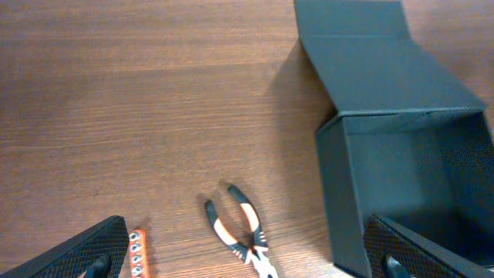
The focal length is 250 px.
Prompt: Approach-axis distance from fingertips to the lid, please.
Response: 27.6 centimeters

Prompt: Approach-axis distance from fingertips to the orange-and-black pliers, please.
Response: 14.3 centimeters

Prompt: Approach-axis distance from fingertips to the orange socket rail, please.
Response: 12.8 centimeters

Prompt: vertical distance from gripper axis to the orange socket rail (tool frame)?
Response: 19.4 centimeters down

Prompt: Does the end effector have to travel left to line up with the lid? True or false?
Response: False

Prompt: Does reaching the orange socket rail mean moving the hand left or right?
Response: Left

